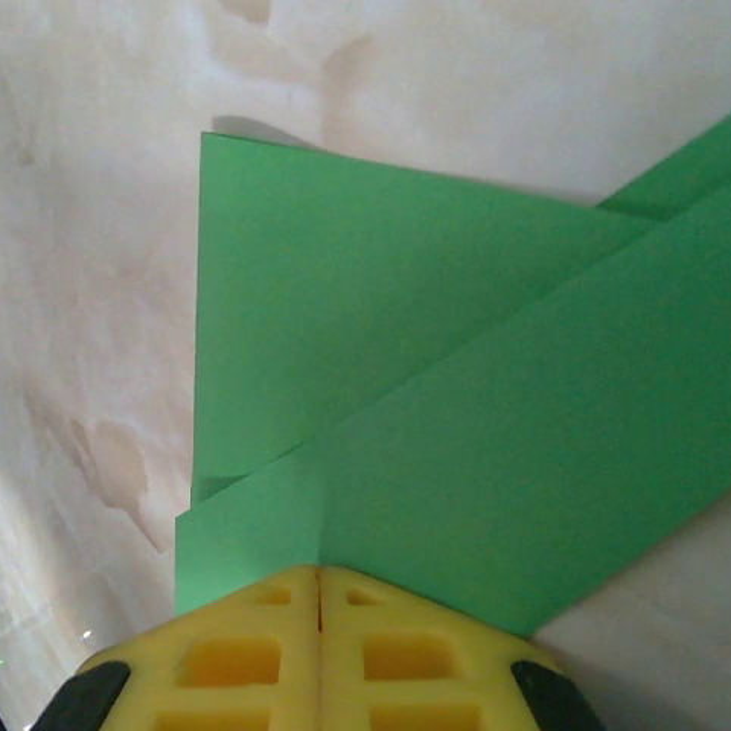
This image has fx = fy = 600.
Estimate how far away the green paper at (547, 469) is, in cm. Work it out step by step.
Actual size ~ 2.7 cm
Edge pixels: (470, 343), (610, 573)
Apparent size = sqrt((610 - 470)**2 + (573 - 343)**2) = 269 px
Depth = focal length * actual size / apparent size = 600 * 2.7 / 269 = 6.0 cm
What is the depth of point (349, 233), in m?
0.072
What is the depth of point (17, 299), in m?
0.169
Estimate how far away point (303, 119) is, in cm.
7.5
